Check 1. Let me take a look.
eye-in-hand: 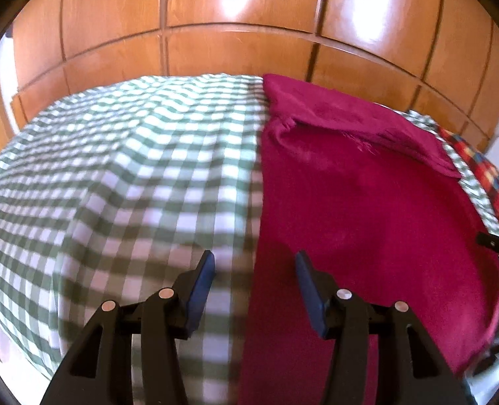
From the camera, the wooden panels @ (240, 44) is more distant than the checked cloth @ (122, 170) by 23.0 centimetres.
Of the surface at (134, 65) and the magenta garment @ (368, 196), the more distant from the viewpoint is the surface at (134, 65).
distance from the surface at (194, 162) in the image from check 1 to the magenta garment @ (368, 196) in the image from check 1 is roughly 17.7 centimetres
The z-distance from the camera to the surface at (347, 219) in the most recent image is 15.3 centimetres.
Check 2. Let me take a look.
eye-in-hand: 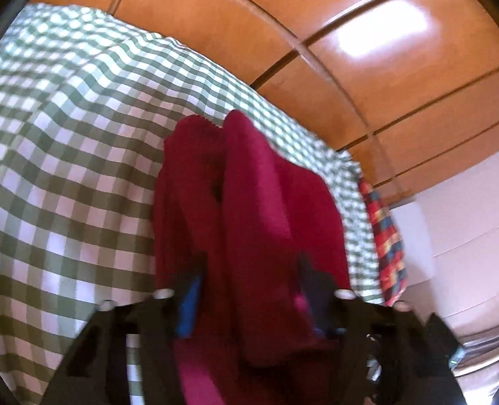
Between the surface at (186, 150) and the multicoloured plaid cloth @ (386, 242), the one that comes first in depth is the surface at (186, 150).
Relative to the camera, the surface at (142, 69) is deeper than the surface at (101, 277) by 8.3 centimetres.
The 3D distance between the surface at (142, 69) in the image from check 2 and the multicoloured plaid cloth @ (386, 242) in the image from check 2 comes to 74.5 centimetres.
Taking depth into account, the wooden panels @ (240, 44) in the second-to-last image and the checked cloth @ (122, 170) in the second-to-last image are 44.2 centimetres apart.
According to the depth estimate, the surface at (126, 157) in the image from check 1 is 17.7 centimetres from the camera.
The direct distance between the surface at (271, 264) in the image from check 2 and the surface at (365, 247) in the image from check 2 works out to 53.3 centimetres.
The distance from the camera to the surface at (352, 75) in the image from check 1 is 43.5 centimetres.
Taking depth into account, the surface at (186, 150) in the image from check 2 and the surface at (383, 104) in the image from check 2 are 57.6 centimetres apart.
